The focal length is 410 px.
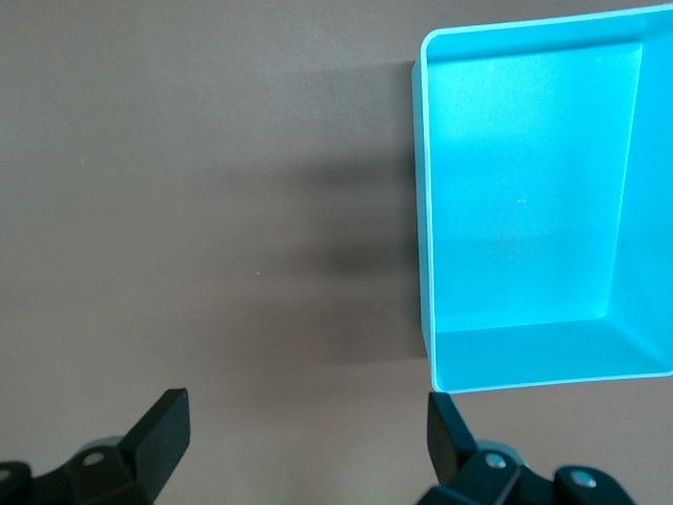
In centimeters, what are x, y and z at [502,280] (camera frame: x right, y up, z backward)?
(18.7, -3.0, -46.5)

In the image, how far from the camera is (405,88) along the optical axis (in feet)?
1.314

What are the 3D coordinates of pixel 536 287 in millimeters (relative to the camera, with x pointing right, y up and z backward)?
(228, -39, -468)

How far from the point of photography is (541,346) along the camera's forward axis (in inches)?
17.35

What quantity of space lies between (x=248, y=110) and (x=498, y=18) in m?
0.256

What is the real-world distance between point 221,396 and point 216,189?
0.863ft

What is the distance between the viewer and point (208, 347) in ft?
1.617

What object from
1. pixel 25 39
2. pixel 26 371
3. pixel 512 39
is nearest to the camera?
pixel 512 39

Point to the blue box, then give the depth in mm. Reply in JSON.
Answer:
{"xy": [526, 210], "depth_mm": 440}

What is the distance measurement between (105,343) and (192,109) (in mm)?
300

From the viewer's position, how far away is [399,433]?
534 millimetres

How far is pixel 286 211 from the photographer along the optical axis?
0.440m

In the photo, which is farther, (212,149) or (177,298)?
(177,298)

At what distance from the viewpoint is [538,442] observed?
0.540 meters

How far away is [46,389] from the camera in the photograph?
1.683 ft

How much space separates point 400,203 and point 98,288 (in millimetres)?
358

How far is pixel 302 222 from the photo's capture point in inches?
17.46

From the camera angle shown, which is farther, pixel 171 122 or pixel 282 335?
pixel 282 335
